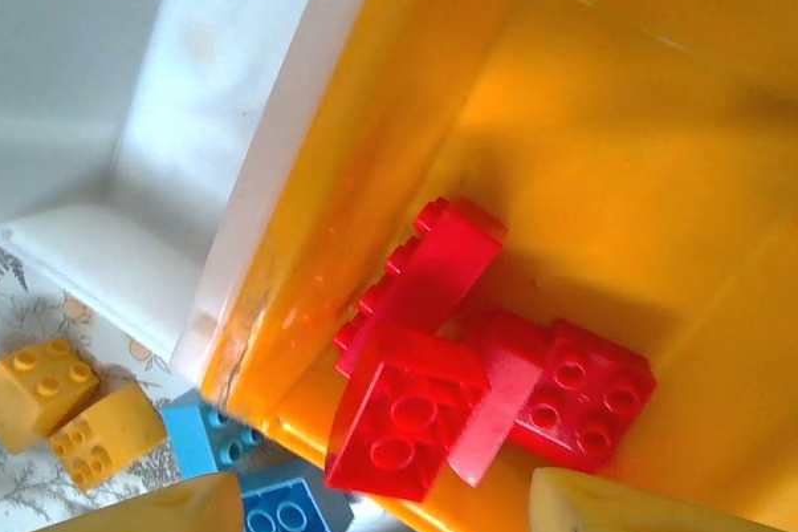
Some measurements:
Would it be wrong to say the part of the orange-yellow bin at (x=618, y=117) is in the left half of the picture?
Yes

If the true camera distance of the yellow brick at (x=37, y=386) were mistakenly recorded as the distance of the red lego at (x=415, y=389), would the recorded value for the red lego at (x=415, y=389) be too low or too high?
Too high

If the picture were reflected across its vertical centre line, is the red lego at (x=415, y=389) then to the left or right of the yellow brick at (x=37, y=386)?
Left

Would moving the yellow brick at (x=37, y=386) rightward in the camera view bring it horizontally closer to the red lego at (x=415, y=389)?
Yes

